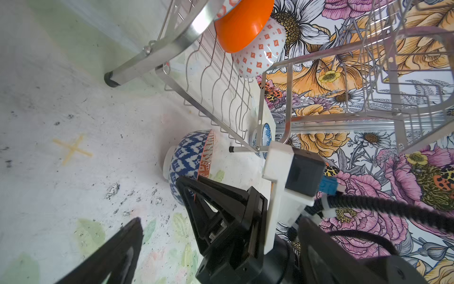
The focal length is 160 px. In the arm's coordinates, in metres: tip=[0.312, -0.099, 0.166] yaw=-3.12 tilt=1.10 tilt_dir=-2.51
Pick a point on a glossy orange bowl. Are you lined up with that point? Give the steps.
Glossy orange bowl: pixel (238, 27)
Going straight down, the gripper lands at: (98, 192)
Error right in the image ≈ 0.134 m
Error up in the image ≈ 0.221 m
Image right, in the arm's axes = (cos(yaw), sin(yaw)) = (cos(-3.12), sin(-3.12)) = (-1.000, -0.022)
Image up, in the arm's axes = (-sin(yaw), cos(yaw)) = (0.022, -1.000)
Move = error right · image right + error up · image up = 0.134 · (-1.000, -0.022) + 0.221 · (0.022, -1.000) = (-0.129, -0.224) m
New position = tip + move = (0.312, -0.099) + (-0.129, -0.224) = (0.183, -0.323) m
Length of the move = √((-0.129)² + (-0.224)²) = 0.258 m
Lined up (within 0.02 m)? 0.258 ≥ 0.02, so no
